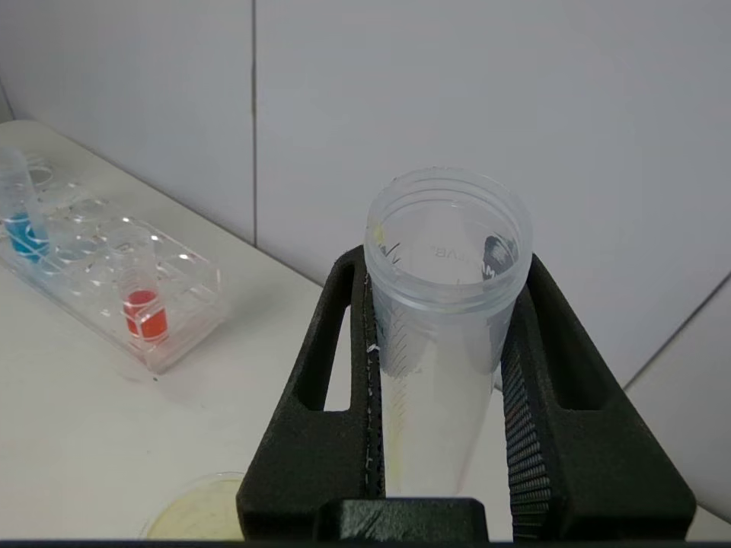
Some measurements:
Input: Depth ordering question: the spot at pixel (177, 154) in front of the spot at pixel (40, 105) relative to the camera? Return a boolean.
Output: True
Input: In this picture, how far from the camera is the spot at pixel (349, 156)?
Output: The camera is 43 cm from the spot at pixel (349, 156).
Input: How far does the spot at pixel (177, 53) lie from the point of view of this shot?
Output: 47 cm from the camera.
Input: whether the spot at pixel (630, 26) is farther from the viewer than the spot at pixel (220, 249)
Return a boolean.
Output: False
